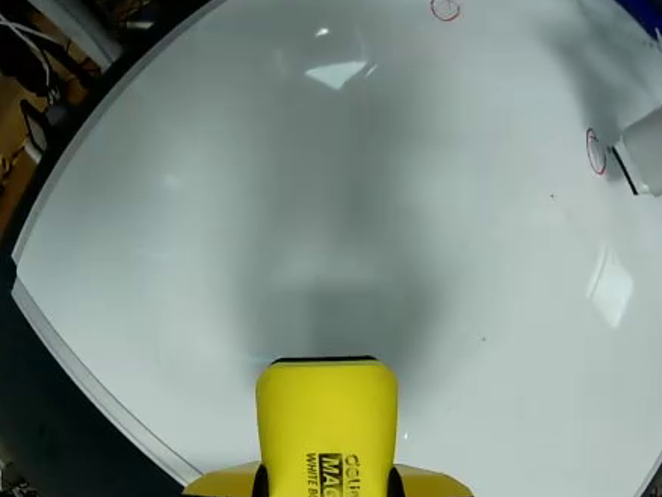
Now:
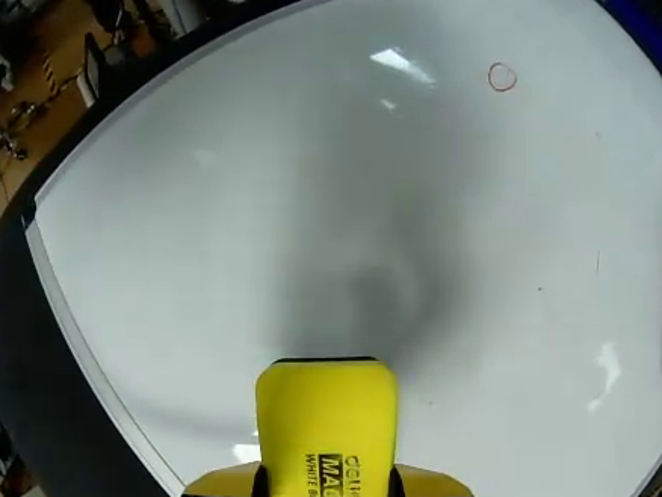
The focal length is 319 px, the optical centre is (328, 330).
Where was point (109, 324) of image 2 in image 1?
[119, 354]
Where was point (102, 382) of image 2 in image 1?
[128, 420]
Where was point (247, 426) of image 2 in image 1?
hidden
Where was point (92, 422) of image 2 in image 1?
[130, 465]
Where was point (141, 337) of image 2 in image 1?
[156, 358]
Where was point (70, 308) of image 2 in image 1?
[75, 353]
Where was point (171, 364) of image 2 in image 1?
[196, 377]
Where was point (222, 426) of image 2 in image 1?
hidden
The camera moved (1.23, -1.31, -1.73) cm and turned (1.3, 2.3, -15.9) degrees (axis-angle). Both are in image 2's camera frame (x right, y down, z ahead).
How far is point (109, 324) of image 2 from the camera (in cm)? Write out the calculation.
Same point in image 1: (119, 354)
Lens distortion: too large to triangulate
Estimated depth ≈ 17.3 cm
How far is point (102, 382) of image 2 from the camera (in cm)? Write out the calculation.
Same point in image 1: (128, 420)
Lens distortion: too large to triangulate
Estimated depth ≈ 17.5 cm
